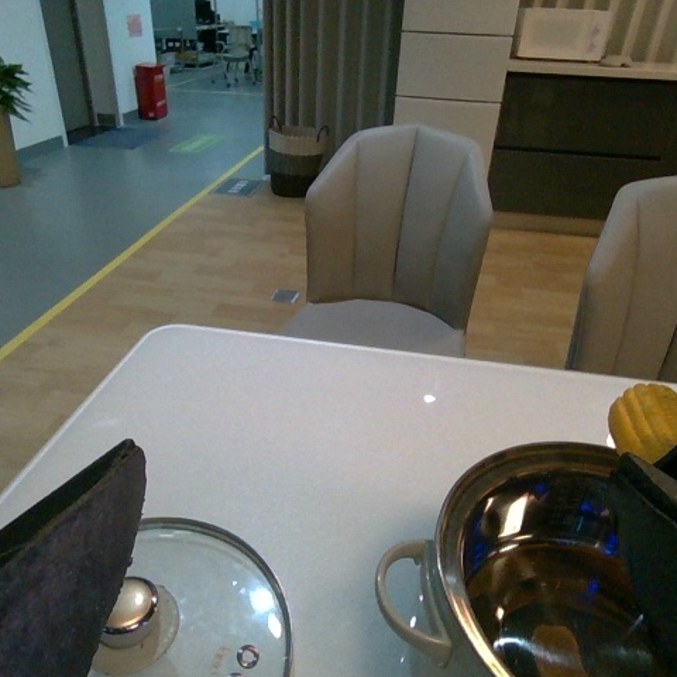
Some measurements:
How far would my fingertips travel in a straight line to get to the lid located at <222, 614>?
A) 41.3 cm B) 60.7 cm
A) 41.3 cm
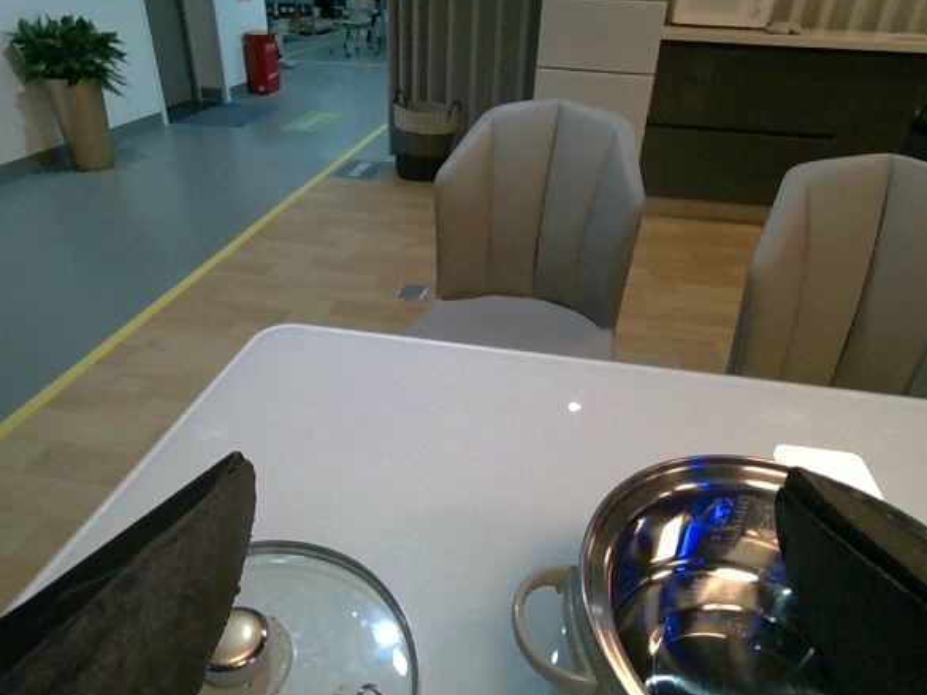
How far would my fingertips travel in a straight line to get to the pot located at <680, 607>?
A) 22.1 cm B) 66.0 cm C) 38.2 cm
C) 38.2 cm
